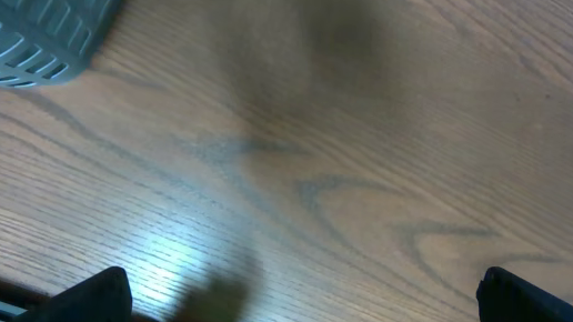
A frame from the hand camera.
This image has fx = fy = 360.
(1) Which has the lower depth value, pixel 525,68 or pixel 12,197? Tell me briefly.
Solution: Pretty sure it's pixel 12,197.
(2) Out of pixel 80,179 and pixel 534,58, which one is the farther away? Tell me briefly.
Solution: That would be pixel 534,58.
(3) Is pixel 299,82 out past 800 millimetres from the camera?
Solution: no
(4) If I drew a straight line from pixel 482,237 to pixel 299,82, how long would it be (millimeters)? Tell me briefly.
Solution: Around 246 millimetres, point to point.
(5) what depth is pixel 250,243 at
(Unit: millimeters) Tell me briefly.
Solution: The depth is 334 millimetres.
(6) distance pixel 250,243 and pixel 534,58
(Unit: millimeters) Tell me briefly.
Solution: 362 millimetres or so.
